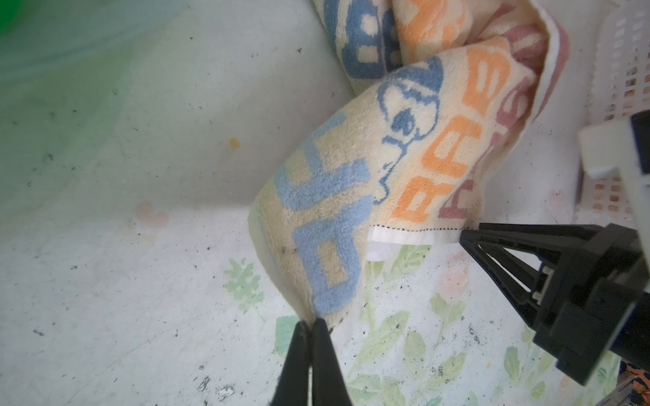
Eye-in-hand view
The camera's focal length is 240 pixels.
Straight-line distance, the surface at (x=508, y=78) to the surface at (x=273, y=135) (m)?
0.159 m
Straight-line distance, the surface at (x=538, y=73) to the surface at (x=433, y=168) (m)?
0.106 m
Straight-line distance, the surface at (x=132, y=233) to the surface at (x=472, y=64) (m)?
0.212 m
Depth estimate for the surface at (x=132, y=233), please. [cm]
12.4 cm
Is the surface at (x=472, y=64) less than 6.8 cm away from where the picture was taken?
no
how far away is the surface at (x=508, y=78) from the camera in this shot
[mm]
164 mm
